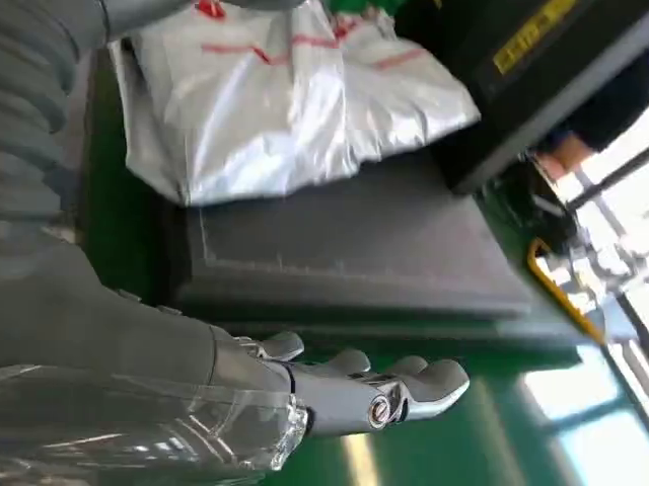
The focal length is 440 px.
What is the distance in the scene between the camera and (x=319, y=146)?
311 mm

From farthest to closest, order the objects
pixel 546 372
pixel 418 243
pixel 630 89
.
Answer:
pixel 630 89
pixel 546 372
pixel 418 243

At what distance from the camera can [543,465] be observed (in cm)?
46.2

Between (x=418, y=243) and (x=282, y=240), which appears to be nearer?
(x=282, y=240)

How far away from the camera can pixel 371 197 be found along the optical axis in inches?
15.93

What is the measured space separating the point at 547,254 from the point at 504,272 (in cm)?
24.6

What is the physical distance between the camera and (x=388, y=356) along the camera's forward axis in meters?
0.41

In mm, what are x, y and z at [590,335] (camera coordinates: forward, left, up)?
(602, -383, -134)

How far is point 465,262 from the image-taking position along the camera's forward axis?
44.0 centimetres

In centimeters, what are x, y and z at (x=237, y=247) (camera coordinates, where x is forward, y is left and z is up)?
(27.9, 5.4, -0.3)

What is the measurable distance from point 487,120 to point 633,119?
32.93 inches

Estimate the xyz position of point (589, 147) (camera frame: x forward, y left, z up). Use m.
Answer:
(1.165, -0.736, 0.267)

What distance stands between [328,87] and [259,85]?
0.179 ft

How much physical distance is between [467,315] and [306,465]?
201mm

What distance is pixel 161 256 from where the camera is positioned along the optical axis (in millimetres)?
280

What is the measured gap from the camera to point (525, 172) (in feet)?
2.26

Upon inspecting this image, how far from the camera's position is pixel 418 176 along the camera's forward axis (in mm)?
491

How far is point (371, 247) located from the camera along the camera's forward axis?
1.178 feet

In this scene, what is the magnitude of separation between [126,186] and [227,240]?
83 millimetres

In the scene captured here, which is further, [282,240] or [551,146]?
[551,146]

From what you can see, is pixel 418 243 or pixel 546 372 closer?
pixel 418 243

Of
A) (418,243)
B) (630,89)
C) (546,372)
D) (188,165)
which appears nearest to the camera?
(188,165)

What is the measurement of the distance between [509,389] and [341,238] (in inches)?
12.70
